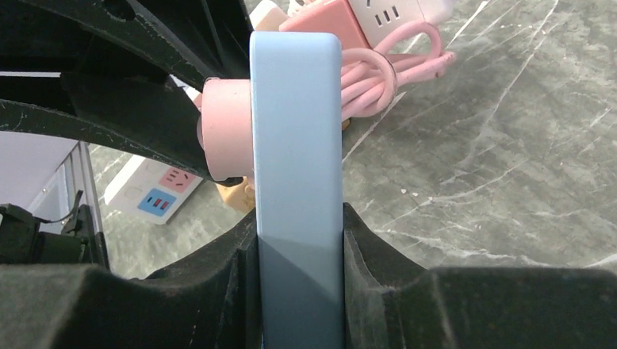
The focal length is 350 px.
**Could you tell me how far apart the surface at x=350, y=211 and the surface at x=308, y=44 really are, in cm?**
Close to 6 cm.

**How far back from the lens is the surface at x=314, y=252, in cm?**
It's roughly 11 cm from the lens.

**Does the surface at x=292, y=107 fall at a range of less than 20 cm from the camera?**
yes

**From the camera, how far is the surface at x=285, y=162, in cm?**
Close to 11 cm.

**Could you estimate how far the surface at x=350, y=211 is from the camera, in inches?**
Looks like 5 in.

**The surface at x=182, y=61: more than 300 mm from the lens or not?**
no

